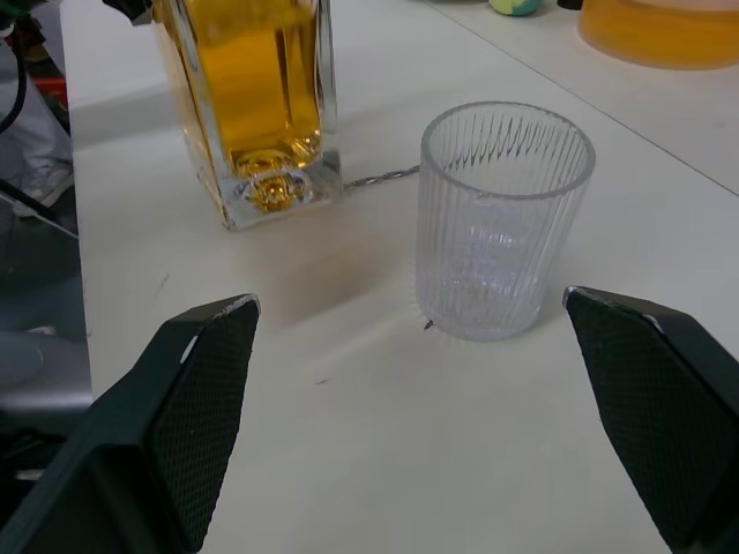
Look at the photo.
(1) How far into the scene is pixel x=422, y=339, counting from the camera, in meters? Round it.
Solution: Around 0.23 meters.
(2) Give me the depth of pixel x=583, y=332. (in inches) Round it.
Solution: Maybe 4 inches.
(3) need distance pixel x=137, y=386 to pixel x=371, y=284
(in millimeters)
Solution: Roughly 191 millimeters.
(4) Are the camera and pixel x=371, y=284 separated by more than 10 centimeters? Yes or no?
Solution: yes
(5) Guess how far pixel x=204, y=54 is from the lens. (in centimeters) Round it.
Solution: It's 17 centimeters away.
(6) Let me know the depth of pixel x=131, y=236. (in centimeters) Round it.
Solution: Pixel x=131, y=236 sits about 28 centimeters away.
